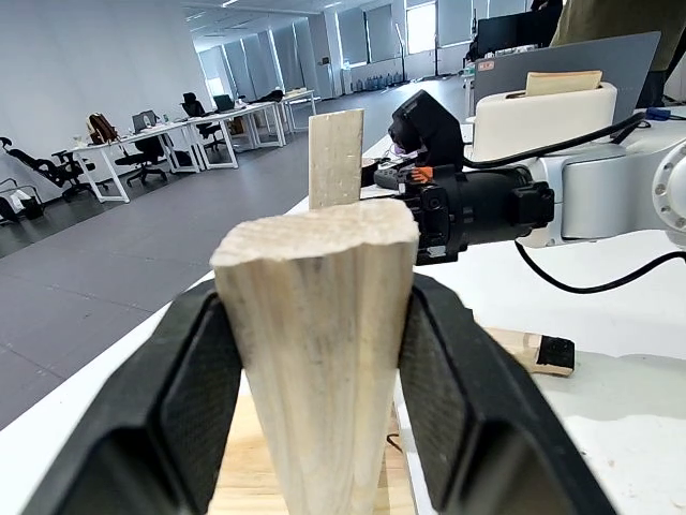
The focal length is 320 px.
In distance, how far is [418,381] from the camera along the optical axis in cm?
7.4

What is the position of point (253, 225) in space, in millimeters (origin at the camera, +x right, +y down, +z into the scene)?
(-22, -11, 83)

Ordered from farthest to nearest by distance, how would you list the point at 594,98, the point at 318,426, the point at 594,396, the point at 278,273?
the point at 594,98 → the point at 594,396 → the point at 318,426 → the point at 278,273

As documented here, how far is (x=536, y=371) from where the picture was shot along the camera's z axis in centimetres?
27.7

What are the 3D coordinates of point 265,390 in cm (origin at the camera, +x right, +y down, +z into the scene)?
(-2.0, 3.3, 8.9)

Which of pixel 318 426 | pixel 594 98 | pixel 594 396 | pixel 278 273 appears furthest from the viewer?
pixel 594 98

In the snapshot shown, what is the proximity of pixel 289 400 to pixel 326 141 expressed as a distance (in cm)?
10.8

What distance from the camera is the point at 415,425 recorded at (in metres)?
0.076

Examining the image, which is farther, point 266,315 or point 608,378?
point 608,378

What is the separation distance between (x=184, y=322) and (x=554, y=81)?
0.809m

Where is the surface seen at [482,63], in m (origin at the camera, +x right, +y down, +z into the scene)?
(0.349, -0.500, 0.790)

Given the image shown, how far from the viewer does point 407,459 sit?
223 mm

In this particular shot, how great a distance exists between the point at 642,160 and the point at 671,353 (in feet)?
0.584

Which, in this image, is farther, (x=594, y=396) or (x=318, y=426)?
(x=594, y=396)

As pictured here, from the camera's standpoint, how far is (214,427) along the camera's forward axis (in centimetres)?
7.1

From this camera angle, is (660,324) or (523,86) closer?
(660,324)

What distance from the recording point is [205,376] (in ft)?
0.220

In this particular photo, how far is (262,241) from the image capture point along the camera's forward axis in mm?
75

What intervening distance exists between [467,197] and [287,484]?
18.6cm

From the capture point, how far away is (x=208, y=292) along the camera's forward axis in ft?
0.255

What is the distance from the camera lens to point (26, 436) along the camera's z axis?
32.5 centimetres

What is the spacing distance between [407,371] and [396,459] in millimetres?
169

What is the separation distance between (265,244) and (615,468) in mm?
274
